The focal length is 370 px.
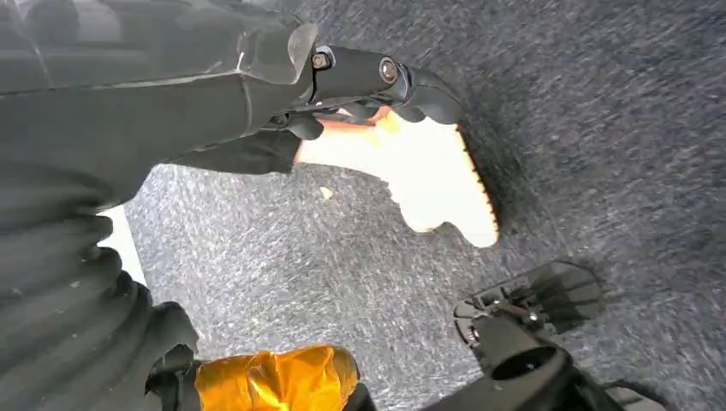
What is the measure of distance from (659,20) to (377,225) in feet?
1.76

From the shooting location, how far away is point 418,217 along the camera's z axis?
0.64 metres

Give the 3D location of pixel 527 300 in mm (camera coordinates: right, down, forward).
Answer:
(246, 140, 579)

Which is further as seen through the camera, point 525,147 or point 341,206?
point 341,206

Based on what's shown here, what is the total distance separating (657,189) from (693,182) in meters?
0.04

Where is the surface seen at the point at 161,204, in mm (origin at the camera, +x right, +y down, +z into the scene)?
(-707, -25, 1233)

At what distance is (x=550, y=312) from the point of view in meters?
0.56

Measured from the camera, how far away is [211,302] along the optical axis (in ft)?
3.66

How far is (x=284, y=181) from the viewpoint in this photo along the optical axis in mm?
896

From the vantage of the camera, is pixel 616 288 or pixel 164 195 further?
pixel 164 195

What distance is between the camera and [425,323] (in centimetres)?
71.5

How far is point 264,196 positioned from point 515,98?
635 millimetres

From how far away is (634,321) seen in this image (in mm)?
522

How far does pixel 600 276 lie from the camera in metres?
0.54

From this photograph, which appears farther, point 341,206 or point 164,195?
point 164,195

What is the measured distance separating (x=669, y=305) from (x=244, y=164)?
0.61 metres

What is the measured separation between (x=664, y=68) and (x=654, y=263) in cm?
26.1

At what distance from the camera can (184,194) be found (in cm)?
115.0

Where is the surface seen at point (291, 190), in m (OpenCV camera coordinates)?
(-0.192, -0.051, 0.886)

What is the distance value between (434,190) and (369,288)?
1.041 feet

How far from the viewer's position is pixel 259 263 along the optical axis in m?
0.97

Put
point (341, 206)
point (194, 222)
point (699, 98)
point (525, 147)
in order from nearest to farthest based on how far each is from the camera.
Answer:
1. point (699, 98)
2. point (525, 147)
3. point (341, 206)
4. point (194, 222)

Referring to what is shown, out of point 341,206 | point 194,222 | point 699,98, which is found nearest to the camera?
point 699,98
